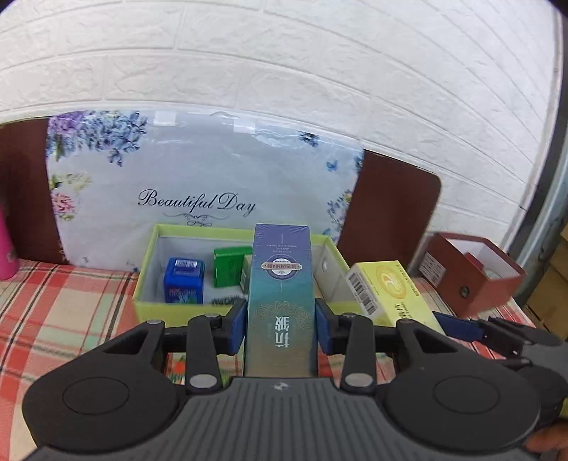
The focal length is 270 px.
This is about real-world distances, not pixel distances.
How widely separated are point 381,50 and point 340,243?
343 mm

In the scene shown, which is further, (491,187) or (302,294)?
(491,187)

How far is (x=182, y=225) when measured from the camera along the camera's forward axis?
371mm

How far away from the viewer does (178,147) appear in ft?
1.034

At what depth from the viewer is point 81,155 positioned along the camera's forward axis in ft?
0.909

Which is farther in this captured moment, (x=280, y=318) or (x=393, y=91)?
(x=393, y=91)

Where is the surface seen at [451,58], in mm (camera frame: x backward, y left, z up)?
(-328, -322, 342)

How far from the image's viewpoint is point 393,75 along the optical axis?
0.339 meters

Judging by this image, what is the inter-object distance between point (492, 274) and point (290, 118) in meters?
0.686

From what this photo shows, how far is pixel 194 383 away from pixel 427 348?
3.08 inches

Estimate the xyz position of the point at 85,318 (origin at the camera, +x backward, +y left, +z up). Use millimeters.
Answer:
(-282, 271, -109)

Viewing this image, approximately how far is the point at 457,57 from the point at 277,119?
15.33 inches

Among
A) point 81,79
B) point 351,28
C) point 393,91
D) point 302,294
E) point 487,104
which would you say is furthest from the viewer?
point 487,104

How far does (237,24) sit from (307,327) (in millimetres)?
364

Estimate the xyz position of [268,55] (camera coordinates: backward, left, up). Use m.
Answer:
(-0.295, 0.017, 0.251)

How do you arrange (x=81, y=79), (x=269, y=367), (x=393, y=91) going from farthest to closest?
(x=393, y=91) → (x=81, y=79) → (x=269, y=367)

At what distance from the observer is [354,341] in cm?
8.2

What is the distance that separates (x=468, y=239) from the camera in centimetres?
58.5

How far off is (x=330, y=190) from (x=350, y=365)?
358 mm

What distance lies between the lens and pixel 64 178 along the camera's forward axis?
282 millimetres

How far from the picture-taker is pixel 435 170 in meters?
0.455

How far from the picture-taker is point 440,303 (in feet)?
1.564

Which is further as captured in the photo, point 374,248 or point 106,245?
point 374,248
